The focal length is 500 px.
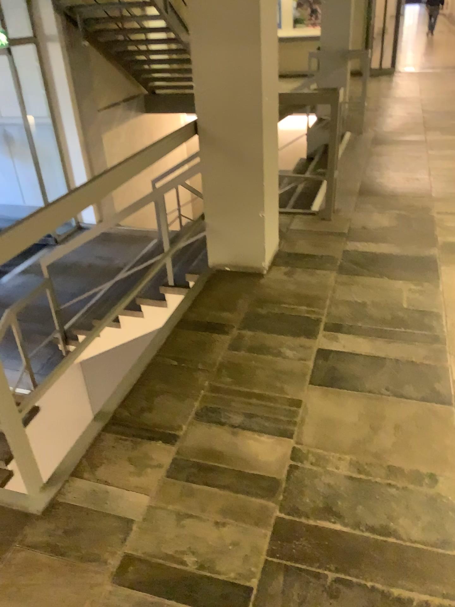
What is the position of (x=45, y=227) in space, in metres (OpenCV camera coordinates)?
(-0.60, -0.23, 1.67)

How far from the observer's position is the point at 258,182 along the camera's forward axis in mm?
2840

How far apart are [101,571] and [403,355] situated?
155 cm

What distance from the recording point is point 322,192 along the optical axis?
4.37 meters

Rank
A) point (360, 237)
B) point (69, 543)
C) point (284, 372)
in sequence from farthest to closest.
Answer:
point (360, 237) > point (284, 372) > point (69, 543)

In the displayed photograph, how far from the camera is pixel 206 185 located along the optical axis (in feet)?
9.65

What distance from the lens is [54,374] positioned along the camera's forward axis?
187 centimetres

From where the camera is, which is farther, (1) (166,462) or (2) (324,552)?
(1) (166,462)

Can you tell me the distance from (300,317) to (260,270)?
56 cm

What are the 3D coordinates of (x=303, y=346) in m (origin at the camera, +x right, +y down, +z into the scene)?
(0.37, 0.24, 2.43)

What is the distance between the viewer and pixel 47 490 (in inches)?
68.7

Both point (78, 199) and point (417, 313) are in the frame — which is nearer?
point (78, 199)

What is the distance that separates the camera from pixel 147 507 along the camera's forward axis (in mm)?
1692

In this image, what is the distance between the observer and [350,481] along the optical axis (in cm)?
173

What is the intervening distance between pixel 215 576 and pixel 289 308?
153 centimetres

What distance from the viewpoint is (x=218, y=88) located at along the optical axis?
262cm

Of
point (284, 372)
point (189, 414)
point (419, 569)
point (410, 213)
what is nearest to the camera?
point (419, 569)

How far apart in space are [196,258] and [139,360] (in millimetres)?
2364

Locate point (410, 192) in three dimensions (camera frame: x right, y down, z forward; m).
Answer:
(1.55, -0.89, 4.26)

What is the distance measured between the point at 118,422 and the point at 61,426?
22 cm

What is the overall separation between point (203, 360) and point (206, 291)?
0.67 m

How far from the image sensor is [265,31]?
251 cm

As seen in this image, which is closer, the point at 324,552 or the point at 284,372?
the point at 324,552
